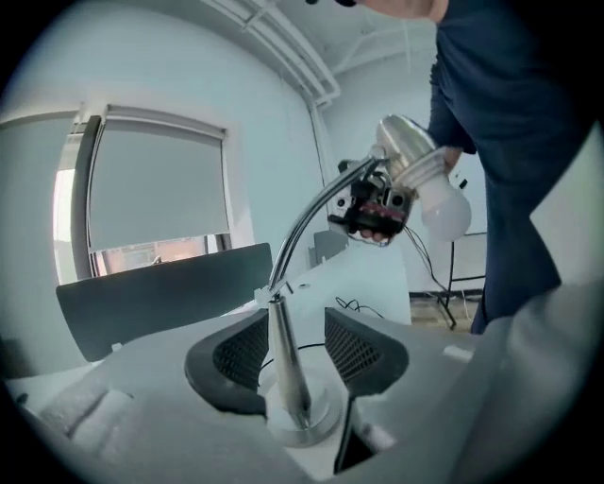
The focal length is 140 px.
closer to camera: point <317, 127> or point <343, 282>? point <343, 282>
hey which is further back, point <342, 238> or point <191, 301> point <342, 238>
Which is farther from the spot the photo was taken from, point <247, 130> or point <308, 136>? point <308, 136>
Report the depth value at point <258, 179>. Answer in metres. 0.774m
